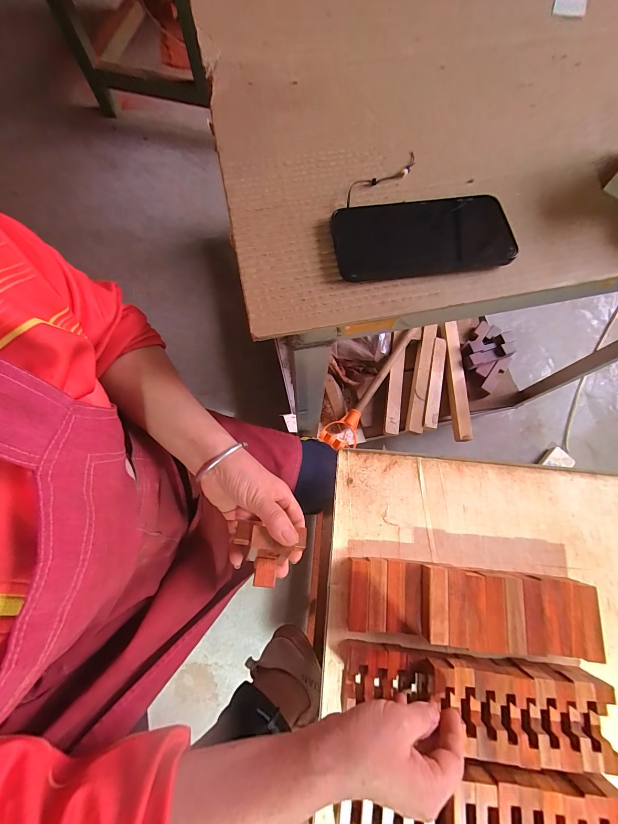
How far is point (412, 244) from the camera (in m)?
0.288
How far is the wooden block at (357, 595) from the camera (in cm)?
40.0
